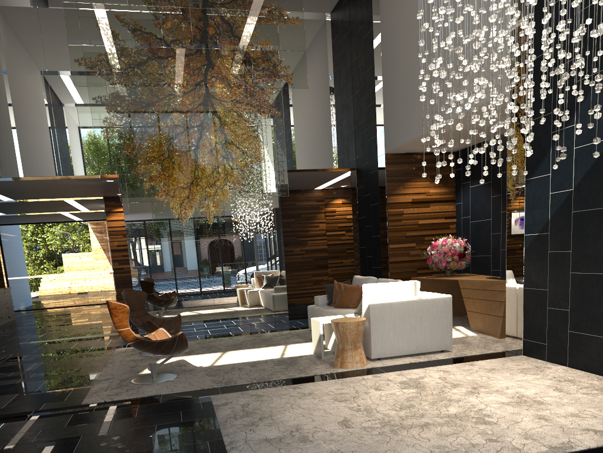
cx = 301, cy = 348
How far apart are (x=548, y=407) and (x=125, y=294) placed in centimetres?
559

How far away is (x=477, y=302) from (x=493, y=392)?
3.11 metres

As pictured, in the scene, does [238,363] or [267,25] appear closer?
[238,363]

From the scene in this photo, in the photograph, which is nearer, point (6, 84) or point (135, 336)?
point (135, 336)

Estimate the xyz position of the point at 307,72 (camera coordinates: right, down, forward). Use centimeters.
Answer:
(11, -501, 923)

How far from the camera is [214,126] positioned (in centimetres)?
812

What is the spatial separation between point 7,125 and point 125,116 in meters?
2.09

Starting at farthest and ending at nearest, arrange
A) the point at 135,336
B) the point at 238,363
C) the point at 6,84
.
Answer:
the point at 6,84 > the point at 238,363 > the point at 135,336

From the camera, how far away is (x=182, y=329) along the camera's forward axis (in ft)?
30.9

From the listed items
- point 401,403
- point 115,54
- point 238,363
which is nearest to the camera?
point 401,403

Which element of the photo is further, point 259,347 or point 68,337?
point 68,337

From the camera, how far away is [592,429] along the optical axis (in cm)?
334

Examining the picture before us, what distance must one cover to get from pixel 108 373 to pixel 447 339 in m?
4.06

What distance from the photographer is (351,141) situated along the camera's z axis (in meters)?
9.63

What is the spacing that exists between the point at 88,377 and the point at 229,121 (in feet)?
15.6

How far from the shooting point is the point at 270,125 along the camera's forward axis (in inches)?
328

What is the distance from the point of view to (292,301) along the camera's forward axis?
12865mm

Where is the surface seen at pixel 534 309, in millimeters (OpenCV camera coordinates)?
(2448, -413, 5338)

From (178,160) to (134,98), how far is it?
1075 mm

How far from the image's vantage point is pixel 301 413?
4.09 m

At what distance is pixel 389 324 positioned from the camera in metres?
5.74

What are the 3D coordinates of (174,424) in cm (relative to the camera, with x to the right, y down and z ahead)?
(-102, 60, 406)

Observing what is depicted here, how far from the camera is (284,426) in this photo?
3.80 metres
